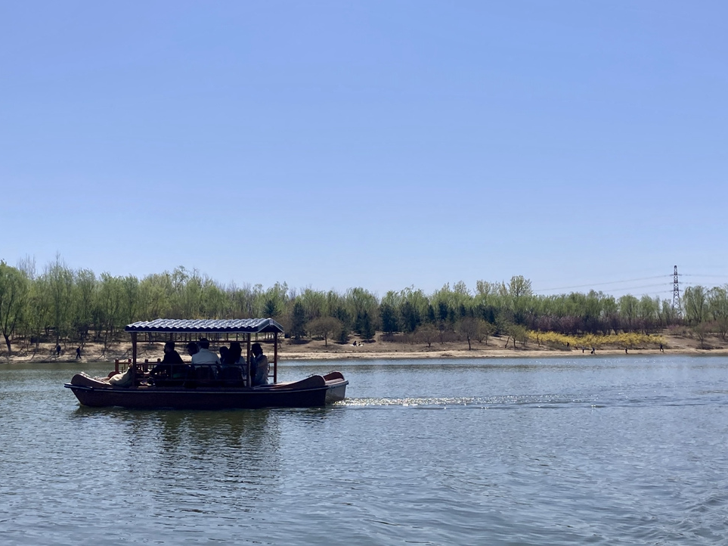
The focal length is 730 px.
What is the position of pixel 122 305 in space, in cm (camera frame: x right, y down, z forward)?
(-2525, 336, 7681)

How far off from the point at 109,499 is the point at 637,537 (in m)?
9.51

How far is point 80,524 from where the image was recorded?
40.4 ft

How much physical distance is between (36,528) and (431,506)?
21.8ft

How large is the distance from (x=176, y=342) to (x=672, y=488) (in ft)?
65.4

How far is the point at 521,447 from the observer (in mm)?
19080

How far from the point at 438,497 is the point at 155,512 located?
516cm

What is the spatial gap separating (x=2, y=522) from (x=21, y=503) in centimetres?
129

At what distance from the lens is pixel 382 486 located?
48.3 ft

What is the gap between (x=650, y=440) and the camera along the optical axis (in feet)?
66.0

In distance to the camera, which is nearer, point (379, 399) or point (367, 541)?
point (367, 541)

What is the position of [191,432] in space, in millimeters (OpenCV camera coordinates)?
(-5241, 4866, 22339)

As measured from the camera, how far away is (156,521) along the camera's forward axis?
1252 centimetres

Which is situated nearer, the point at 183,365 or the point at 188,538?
the point at 188,538

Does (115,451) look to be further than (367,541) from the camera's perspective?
Yes

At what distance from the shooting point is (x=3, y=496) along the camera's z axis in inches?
562

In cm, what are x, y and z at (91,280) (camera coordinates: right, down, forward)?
(-2971, 79, 8040)

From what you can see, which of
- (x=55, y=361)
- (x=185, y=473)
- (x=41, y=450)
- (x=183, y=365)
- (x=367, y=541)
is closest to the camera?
(x=367, y=541)

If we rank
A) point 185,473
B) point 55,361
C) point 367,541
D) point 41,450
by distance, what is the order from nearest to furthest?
point 367,541 → point 185,473 → point 41,450 → point 55,361

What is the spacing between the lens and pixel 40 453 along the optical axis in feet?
62.1

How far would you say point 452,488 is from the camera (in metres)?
14.4

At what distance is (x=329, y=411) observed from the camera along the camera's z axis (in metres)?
27.2

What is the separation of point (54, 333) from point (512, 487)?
247ft
